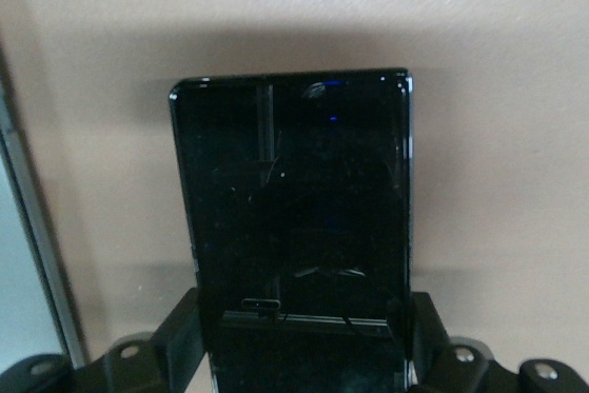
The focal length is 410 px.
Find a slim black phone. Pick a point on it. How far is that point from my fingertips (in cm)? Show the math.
Where the fingertips would meet: pixel (313, 306), depth ≈ 16.4 cm
Slim black phone: pixel (296, 160), depth ≈ 11.8 cm
Ahead = object depth − fingertip depth = 11.8 − 16.4 = -4.6 cm
Right of the fingertips ≈ -0.2 cm
Down from the fingertips ≈ -5.9 cm
Distance = √(ahead² + right² + down²) = √((-4.6)² + (-0.2)² + (-5.9)²) = 7.5 cm
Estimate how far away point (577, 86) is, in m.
0.132
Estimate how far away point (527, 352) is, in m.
0.167
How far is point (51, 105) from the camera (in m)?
0.134
